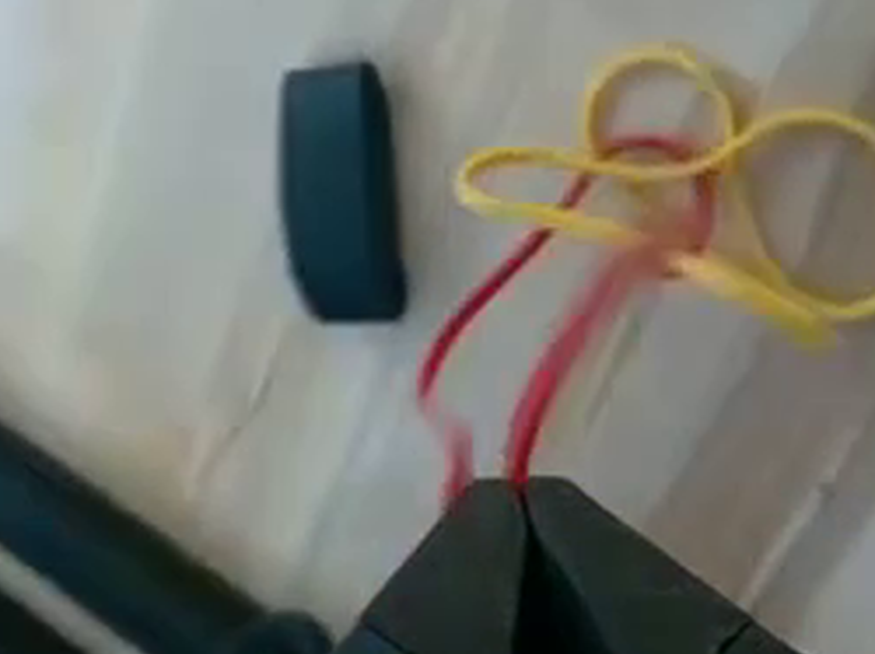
wondering how long the small black block is
a. 5.5 centimeters
b. 25.4 centimeters
c. 2.6 centimeters
d. 11.9 centimeters
a
What's the z-distance of the small black block from the camera?
a. 147.8 centimeters
b. 23.7 centimeters
c. 80.3 centimeters
d. 43.7 centimeters
b
How broad is the small black block?
a. 19.6 centimeters
b. 4.9 centimeters
c. 9.8 centimeters
d. 2.4 centimeters
d
